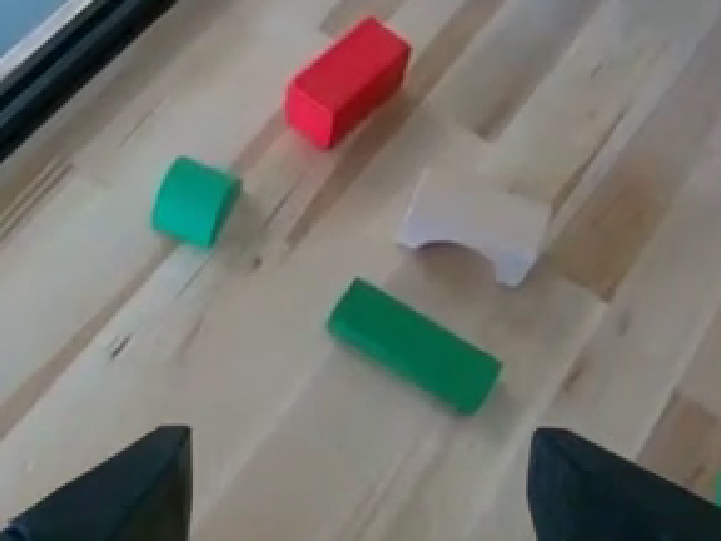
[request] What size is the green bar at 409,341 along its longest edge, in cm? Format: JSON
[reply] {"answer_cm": 8}
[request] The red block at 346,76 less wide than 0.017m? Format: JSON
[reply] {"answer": false}
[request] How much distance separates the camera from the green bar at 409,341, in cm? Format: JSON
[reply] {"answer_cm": 36}
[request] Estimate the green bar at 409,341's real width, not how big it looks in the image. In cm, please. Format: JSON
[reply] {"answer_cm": 3}
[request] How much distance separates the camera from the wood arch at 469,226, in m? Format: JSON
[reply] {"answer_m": 0.36}
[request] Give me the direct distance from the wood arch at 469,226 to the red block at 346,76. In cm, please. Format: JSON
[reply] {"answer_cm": 10}
